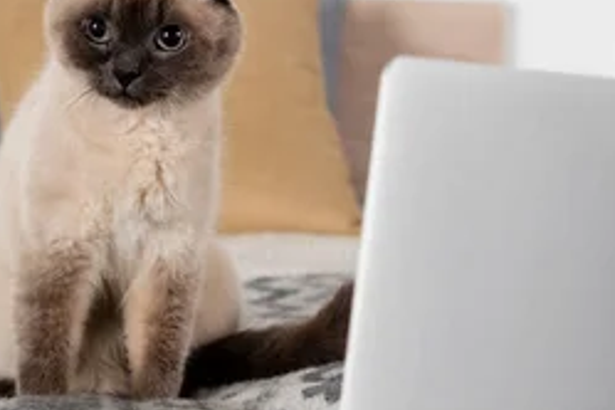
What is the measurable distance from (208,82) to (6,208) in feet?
0.86

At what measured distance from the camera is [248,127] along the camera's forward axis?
2369mm

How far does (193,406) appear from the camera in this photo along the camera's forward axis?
1.29 meters

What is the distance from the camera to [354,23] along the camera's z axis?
2845 mm

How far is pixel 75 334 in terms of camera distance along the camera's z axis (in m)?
1.33

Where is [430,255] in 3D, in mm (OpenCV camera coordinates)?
(63, 26, 741)

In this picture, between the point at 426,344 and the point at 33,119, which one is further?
the point at 33,119

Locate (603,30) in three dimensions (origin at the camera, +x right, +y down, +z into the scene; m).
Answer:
(0.62, -0.36, 2.98)

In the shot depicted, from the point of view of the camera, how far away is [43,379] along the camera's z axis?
130 centimetres

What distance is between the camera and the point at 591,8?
2978 millimetres

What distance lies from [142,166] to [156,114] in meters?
0.05

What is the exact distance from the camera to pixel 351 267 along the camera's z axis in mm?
2004

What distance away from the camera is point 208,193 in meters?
1.35

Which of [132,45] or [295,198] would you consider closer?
[132,45]

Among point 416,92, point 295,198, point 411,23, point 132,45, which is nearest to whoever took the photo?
point 416,92

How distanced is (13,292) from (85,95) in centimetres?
20

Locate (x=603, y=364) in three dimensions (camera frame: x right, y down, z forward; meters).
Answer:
(0.17, 0.09, 0.84)

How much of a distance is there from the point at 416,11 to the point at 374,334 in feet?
7.25

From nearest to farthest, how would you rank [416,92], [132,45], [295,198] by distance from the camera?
[416,92]
[132,45]
[295,198]

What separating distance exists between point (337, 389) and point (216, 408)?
0.14 metres

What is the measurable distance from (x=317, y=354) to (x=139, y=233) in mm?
197

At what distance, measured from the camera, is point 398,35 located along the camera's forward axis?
2.86m

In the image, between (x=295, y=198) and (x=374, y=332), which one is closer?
(x=374, y=332)
